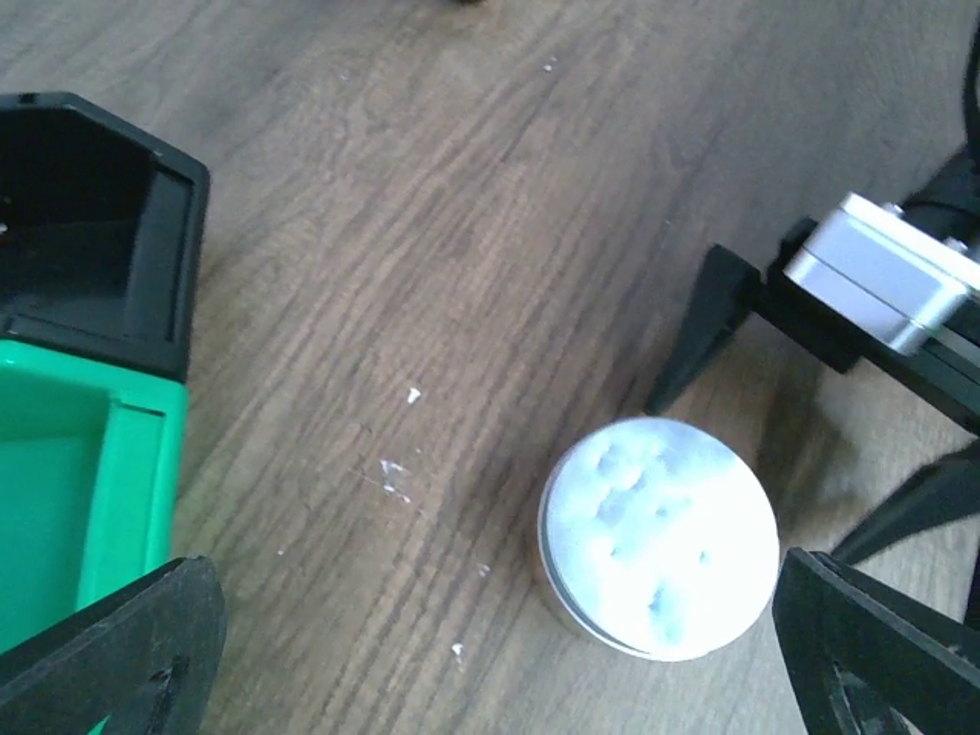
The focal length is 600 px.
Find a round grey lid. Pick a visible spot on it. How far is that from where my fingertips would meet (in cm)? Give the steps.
Where the fingertips would meet: pixel (500, 591), depth ≈ 9.5 cm
Round grey lid: pixel (659, 536), depth ≈ 20.9 cm
Forward = object depth - fingertip depth = 20.9 - 9.5 = 11.4 cm
Right of the fingertips ≈ 5.6 cm
Down from the fingertips ≈ 2.2 cm
Distance = √(forward² + right² + down²) = √(11.4² + 5.6² + 2.2²) = 12.9 cm
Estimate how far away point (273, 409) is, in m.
0.290
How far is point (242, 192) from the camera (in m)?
0.337
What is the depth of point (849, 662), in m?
0.076
